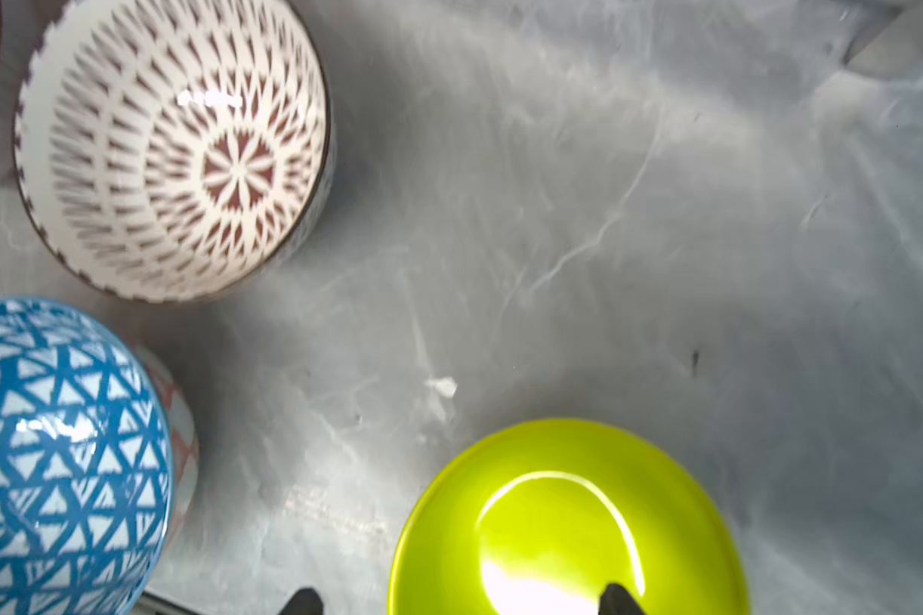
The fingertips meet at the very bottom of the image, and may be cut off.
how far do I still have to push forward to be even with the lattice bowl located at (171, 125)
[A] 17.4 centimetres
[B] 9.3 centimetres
[A] 17.4 centimetres
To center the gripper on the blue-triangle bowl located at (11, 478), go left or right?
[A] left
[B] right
[A] left
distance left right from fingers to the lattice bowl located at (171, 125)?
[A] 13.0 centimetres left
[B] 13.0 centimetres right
[A] 13.0 centimetres left
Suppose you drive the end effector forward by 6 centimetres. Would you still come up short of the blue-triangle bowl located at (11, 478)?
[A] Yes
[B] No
[A] Yes
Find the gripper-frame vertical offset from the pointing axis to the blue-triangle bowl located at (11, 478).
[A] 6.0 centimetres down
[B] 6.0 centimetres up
[A] 6.0 centimetres down
